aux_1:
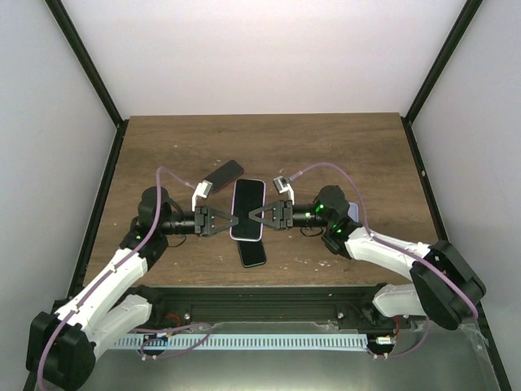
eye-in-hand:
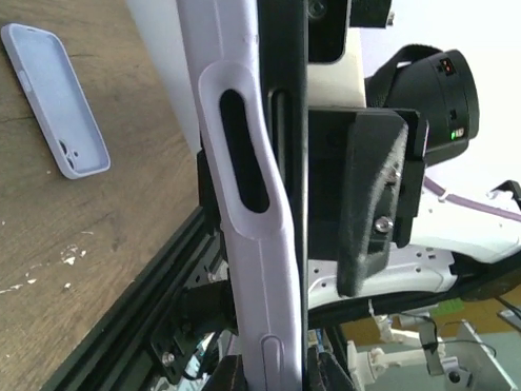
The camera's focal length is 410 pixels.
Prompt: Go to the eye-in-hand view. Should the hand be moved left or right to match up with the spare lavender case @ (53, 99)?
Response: Left.

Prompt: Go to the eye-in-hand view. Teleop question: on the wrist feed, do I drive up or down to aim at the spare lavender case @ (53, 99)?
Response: Up.

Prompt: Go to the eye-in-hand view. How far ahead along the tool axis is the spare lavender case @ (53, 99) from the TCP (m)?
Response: Approx. 0.359 meters.

